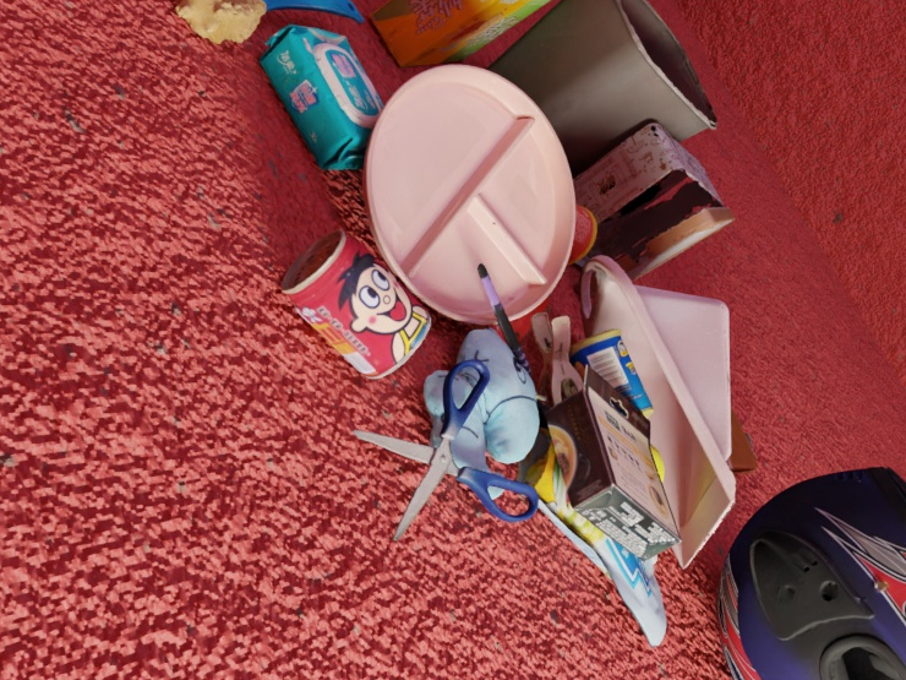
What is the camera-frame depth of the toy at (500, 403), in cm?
90.5
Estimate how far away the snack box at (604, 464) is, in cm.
94.7
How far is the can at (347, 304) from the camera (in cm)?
80.4
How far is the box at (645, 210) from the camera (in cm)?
130.6
